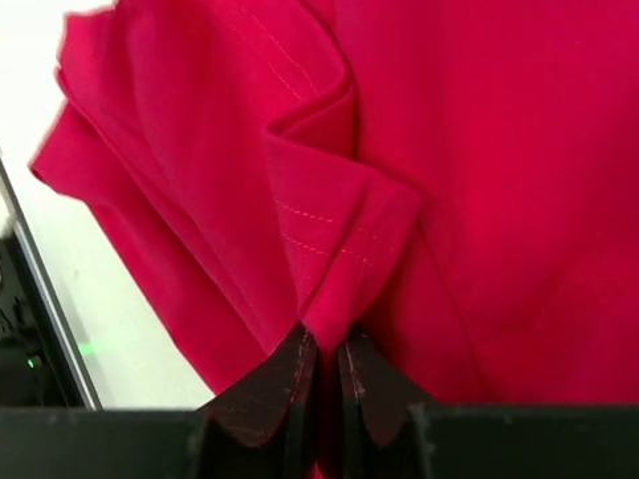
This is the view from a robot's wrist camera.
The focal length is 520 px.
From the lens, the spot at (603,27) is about 0.118 metres away.
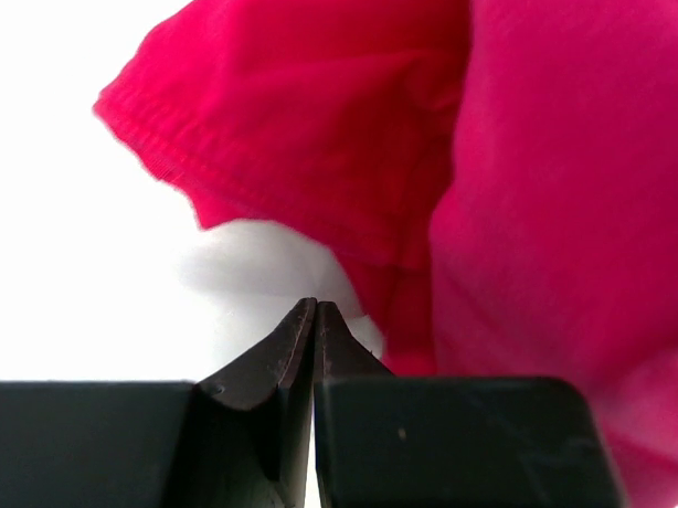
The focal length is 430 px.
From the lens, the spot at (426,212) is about 0.143 metres away.
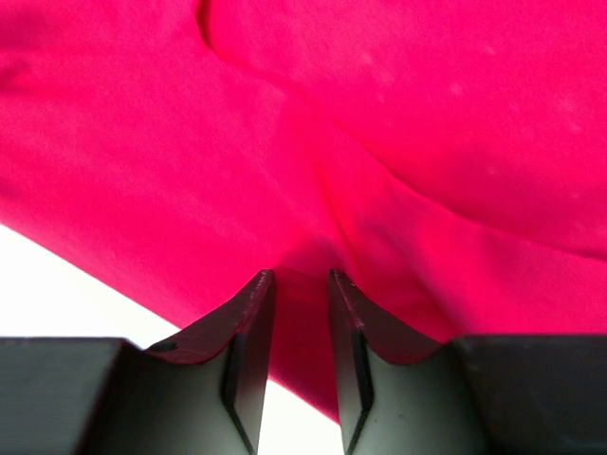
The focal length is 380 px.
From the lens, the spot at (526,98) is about 0.126 metres away.
